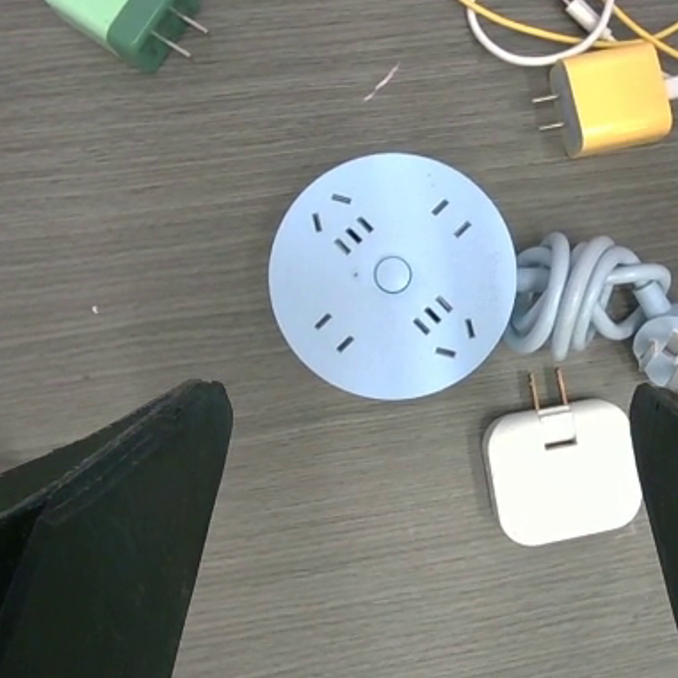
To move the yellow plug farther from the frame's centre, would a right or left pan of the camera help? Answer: left
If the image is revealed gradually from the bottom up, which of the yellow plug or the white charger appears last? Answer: the yellow plug
